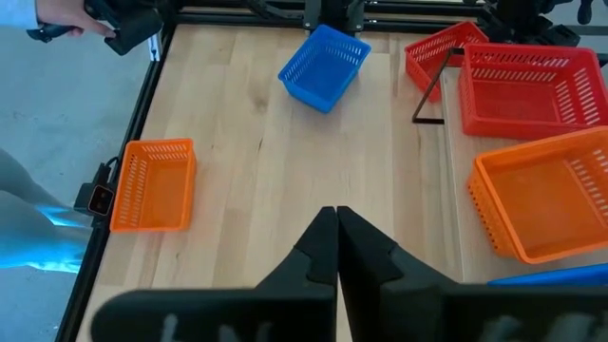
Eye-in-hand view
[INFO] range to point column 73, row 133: 1.524 meters
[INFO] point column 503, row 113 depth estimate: 0.400 meters
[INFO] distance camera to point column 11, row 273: 1.264 meters
